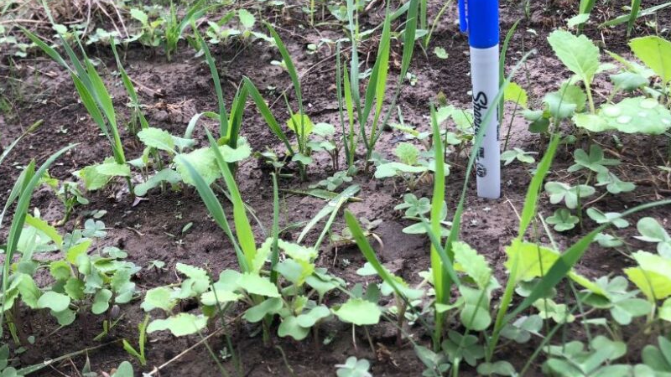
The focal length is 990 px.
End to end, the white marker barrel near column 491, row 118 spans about 3 inches.
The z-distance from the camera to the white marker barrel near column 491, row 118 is 19 inches.
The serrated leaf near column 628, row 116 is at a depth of 20 inches.
